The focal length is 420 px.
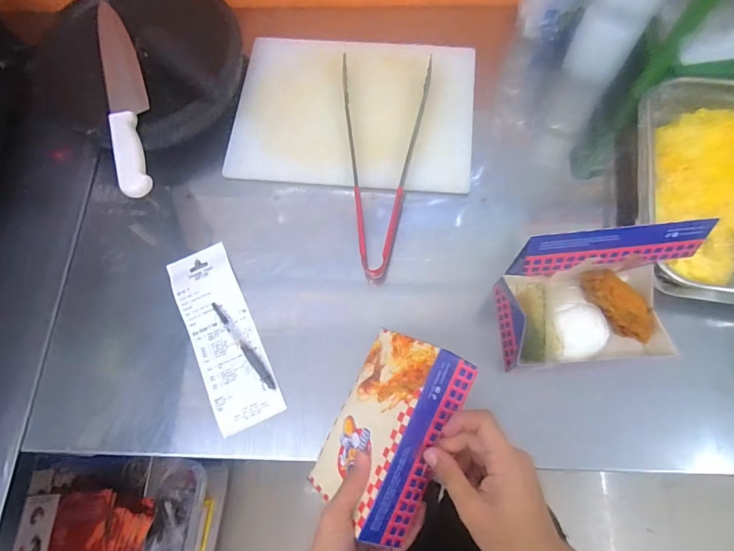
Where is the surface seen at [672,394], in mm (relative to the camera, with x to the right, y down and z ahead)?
(484, 188, 642)

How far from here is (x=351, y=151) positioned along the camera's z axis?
1.921ft

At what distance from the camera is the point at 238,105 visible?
629mm

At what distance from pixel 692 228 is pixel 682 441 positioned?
0.43 m

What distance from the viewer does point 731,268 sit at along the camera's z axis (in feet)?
1.58

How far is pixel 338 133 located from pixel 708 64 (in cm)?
50.3

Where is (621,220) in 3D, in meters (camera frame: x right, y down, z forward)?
(0.358, -0.077, 0.580)

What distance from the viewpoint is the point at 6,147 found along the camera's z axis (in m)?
0.63

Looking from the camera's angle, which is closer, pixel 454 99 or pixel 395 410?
pixel 395 410

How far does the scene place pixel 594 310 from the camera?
1.515 ft

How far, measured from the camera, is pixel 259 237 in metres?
0.58

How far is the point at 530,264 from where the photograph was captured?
1.350 ft

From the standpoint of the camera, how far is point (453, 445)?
36.6cm

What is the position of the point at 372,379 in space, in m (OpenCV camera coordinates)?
(0.005, 0.107, 0.434)

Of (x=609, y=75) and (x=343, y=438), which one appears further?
(x=609, y=75)

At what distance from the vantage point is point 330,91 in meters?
0.61

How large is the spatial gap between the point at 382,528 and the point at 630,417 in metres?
0.56

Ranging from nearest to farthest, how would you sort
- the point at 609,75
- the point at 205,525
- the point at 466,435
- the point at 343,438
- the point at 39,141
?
the point at 466,435, the point at 343,438, the point at 609,75, the point at 39,141, the point at 205,525

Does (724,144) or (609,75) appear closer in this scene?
(724,144)

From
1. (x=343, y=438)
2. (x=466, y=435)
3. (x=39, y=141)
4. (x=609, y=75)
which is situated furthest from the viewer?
(x=39, y=141)

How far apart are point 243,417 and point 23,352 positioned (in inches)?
15.63

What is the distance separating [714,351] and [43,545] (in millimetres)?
1111

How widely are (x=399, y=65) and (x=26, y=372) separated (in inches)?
28.49
